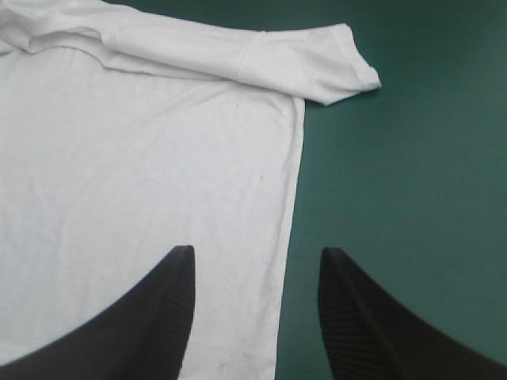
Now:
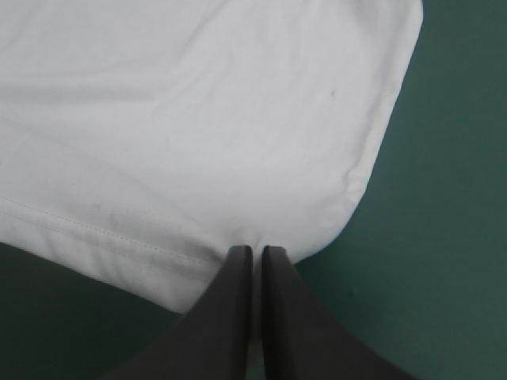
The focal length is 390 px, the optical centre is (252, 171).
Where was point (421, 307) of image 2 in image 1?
[353, 206]
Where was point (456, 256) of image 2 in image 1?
[368, 178]
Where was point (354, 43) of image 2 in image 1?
[299, 82]
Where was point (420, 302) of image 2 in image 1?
[352, 204]
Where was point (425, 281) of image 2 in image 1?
[353, 193]
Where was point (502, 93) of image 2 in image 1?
[380, 99]
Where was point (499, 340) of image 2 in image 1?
[397, 215]
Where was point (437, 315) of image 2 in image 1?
[362, 208]
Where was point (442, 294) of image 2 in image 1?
[363, 197]
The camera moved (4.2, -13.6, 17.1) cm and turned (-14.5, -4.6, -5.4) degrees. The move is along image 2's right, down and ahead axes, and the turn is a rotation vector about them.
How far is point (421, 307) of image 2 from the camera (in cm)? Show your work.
Match in image 1: (353, 206)
Lens distortion: small
Corrected for the turn = (353, 206) rotated by (14.5, 4.6, 5.4) degrees = (389, 118)
Shift in y = 118 − 307 = -189 px
Pixels from centre = 118 − 171 = -53 px
Depth = (focal length × move down − pixels from centre × move ahead) / shift = (390 × (-13.6) − (-53) × 17.1) / (-189) = (-5304 − (-906.3)) / (-189) = -4397.7 / (-189) = 23.3 cm
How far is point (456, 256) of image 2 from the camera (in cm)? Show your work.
Match in image 1: (368, 178)
Lens distortion: small
Corrected for the turn = (368, 178) rotated by (14.5, 4.6, 5.4) degrees = (410, 90)
Shift in y = 90 − 256 = -166 px
Pixels from centre = 90 − 171 = -81 px
Depth = (focal length × move down − pixels from centre × move ahead) / shift = (390 × (-13.6) − (-81) × 17.1) / (-166) = (-5304 − (-1385.1)) / (-166) = -3918.9 / (-166) = 23.6 cm
